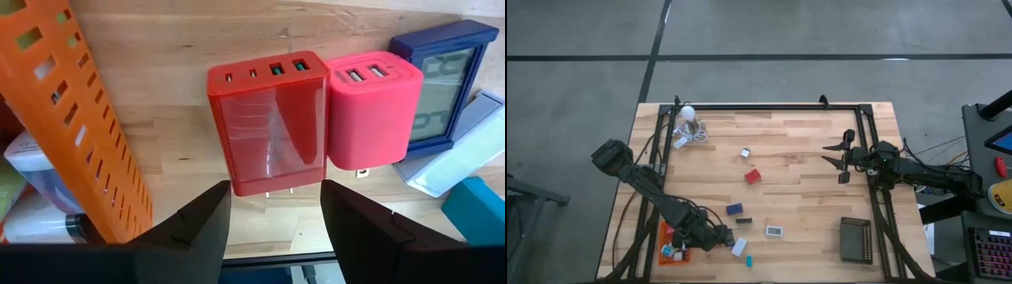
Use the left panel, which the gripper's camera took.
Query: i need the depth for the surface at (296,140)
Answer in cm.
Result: 10.4 centimeters
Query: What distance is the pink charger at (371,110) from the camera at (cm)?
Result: 9.2 centimeters
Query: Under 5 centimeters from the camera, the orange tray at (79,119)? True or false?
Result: false
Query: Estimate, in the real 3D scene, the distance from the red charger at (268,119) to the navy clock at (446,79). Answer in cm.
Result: 8.1 centimeters
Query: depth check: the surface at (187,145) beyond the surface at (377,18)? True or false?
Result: true
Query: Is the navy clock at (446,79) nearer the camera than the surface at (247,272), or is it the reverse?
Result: the navy clock at (446,79)
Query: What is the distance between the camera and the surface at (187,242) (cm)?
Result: 5.8 centimeters
